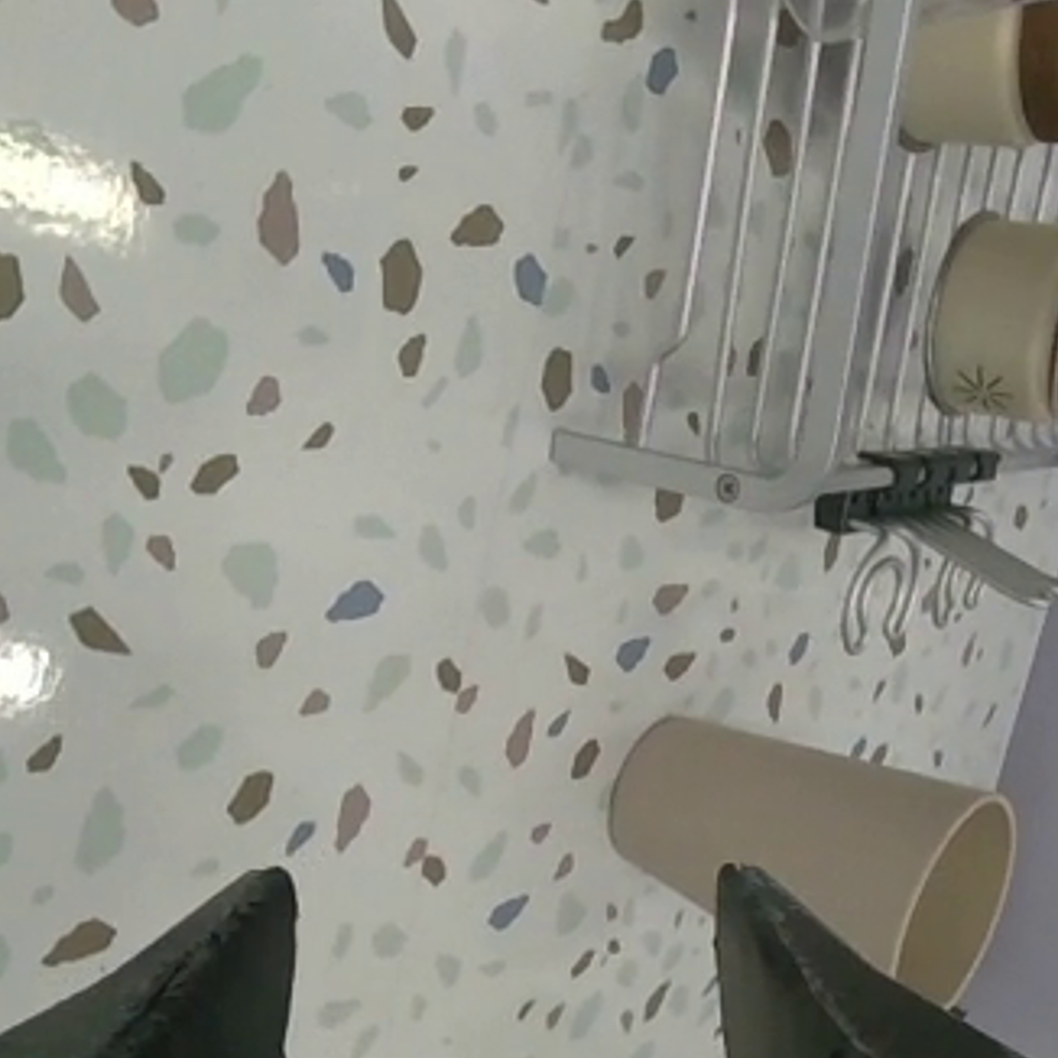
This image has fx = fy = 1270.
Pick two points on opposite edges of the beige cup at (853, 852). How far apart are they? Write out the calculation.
True size ≈ 14.5 cm
Endpoints: (628, 761), (998, 911)
Apparent size = √((998 − 628)² + (911 − 761)²) = 399 px
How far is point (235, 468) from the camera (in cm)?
31.3
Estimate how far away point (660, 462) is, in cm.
37.5
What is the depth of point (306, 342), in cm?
31.8
